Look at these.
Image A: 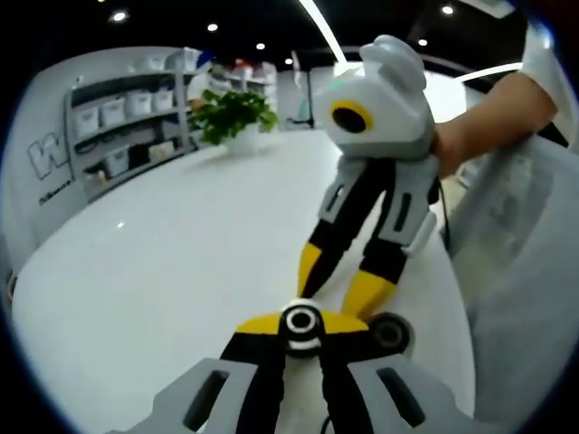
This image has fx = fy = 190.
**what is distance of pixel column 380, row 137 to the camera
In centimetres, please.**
10.3

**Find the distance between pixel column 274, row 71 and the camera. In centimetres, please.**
381.4

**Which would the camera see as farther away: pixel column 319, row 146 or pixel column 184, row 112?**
pixel column 184, row 112

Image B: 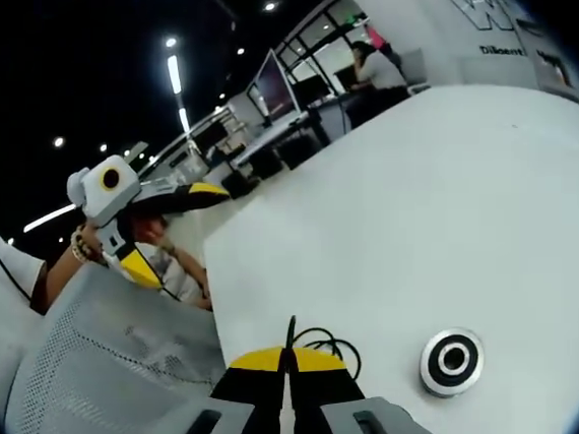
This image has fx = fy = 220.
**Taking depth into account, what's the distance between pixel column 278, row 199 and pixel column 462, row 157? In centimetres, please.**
35.8

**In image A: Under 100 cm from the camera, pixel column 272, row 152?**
yes

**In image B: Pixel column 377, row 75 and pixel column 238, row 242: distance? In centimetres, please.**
192.5

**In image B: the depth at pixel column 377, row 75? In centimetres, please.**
149.2

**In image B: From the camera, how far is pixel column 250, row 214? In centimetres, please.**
47.2

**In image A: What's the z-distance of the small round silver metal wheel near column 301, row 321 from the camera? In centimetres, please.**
11.8

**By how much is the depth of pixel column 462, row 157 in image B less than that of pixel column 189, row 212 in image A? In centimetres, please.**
9.2

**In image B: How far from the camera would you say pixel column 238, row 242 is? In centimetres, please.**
38.7

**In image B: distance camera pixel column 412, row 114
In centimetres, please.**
49.4

